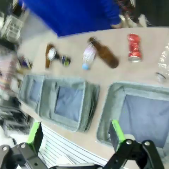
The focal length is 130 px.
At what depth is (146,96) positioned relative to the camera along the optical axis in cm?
42.4

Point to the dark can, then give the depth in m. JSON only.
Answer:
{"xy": [65, 61], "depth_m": 0.713}

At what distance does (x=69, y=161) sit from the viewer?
0.68m

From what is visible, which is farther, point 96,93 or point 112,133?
point 96,93

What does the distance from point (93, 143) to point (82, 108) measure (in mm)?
170

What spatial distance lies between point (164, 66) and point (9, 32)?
5.34 metres

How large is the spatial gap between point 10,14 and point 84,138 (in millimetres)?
5885

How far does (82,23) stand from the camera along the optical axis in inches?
30.30

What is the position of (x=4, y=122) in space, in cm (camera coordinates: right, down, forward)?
(-149.9, 70.6, 197.3)

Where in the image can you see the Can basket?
(138, 90)

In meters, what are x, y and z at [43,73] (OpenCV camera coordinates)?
(-0.297, -0.084, 0.887)

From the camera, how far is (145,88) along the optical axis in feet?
1.31

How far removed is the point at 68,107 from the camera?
64.0 cm

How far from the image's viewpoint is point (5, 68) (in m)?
1.93

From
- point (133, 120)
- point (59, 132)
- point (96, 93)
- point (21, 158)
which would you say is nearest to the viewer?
point (21, 158)

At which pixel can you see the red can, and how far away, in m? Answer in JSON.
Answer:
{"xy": [133, 48], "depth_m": 0.472}

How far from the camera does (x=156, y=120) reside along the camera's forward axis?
38.1 cm

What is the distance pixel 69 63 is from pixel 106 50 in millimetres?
326

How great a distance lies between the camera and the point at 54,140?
828 millimetres

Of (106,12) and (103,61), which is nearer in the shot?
(103,61)
